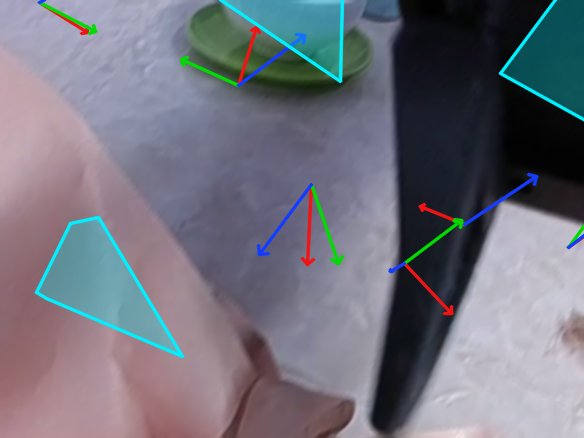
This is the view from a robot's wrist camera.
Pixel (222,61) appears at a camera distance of 0.450 m.
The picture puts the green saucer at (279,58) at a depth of 0.471 m.
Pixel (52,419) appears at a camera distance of 0.153 m.
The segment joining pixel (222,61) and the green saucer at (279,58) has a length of 0.047 m.
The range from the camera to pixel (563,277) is 0.351 m.
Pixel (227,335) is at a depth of 0.182 m.
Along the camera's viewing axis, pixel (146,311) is 0.179 m out.
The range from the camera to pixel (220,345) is 0.179 m.
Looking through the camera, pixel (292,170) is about 0.382 m away.
